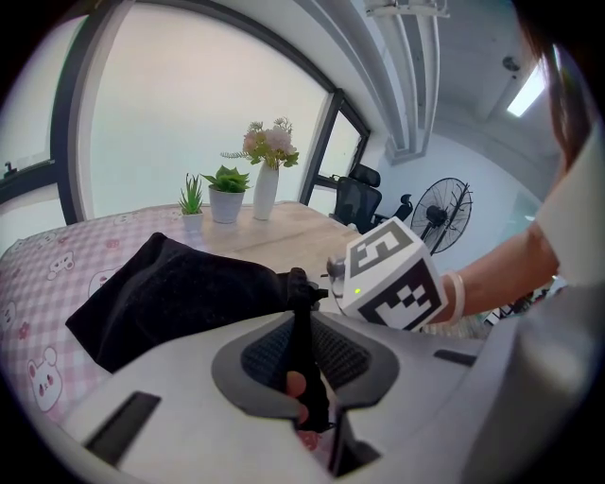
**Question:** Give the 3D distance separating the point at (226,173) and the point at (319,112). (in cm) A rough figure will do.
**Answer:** 123 cm.

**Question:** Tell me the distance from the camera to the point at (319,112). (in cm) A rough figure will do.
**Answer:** 103 cm.

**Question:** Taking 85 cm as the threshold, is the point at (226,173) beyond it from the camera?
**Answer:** No.

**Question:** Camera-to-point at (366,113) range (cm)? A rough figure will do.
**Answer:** 120 cm.

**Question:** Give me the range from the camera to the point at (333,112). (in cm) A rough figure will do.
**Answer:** 102 cm.

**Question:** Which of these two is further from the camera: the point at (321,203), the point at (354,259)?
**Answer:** The point at (321,203).

